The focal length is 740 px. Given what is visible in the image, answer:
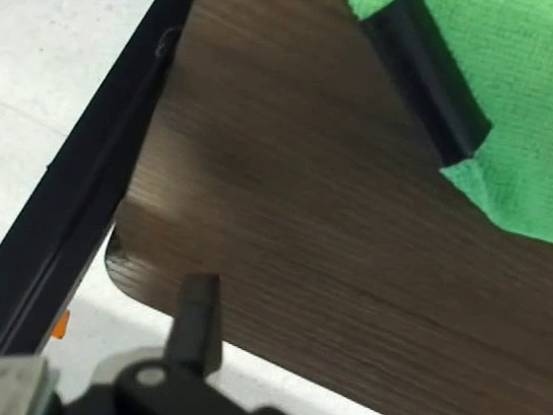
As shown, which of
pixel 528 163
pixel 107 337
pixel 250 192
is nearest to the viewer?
pixel 528 163

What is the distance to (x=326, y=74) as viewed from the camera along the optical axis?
0.771 feet

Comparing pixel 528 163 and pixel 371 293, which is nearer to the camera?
pixel 528 163

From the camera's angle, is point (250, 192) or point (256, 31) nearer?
point (256, 31)

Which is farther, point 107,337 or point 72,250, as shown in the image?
point 107,337

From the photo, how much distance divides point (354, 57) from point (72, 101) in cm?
97.7

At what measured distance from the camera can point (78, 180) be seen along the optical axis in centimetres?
25.5

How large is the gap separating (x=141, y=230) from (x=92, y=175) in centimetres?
4.3

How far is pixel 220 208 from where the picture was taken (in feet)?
0.88

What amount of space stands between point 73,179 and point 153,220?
0.113 feet

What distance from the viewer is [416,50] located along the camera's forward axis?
0.683 ft

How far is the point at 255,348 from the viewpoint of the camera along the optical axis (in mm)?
295

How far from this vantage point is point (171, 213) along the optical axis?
0.27 m

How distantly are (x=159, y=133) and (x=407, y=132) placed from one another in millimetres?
85

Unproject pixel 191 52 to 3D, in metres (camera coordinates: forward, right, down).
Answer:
(0.243, -0.027, -0.050)

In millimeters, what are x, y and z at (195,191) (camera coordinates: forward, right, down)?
(267, -29, -6)

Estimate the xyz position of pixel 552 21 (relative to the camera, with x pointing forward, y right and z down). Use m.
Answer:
(0.210, 0.079, -0.053)

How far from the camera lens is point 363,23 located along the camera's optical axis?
0.693 feet

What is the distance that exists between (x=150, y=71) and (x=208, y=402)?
16.3 cm

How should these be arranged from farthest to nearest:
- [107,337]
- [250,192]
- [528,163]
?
1. [107,337]
2. [250,192]
3. [528,163]

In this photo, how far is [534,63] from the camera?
216 mm

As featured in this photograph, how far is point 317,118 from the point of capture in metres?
0.24

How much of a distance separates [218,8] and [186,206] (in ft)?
0.24
